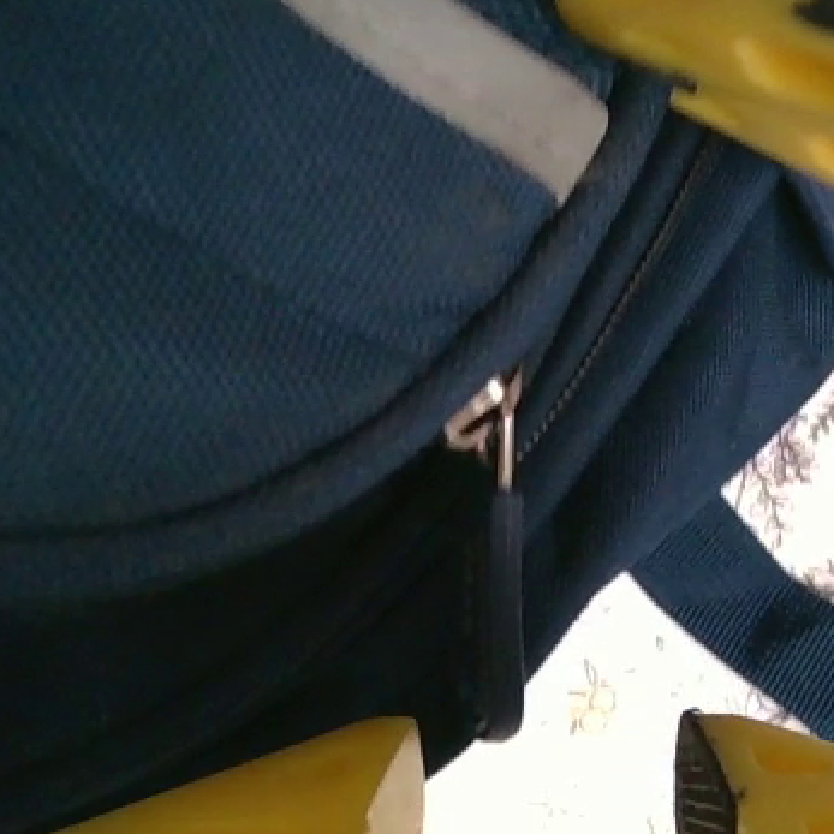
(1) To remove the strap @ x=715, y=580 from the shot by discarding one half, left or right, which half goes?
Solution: right
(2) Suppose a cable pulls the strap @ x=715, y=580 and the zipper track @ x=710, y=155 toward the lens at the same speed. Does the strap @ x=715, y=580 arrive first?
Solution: no
